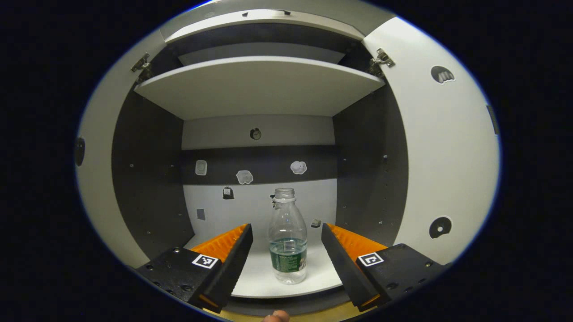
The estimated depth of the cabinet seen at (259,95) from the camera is 28 centimetres.
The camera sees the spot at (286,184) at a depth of 38 centimetres.
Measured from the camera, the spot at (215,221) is 35 centimetres away.
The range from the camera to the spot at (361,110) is 28 centimetres.
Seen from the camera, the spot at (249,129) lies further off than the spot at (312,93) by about 10 centimetres.
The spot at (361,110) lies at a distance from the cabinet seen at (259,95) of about 23 centimetres.
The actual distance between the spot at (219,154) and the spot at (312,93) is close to 29 centimetres.
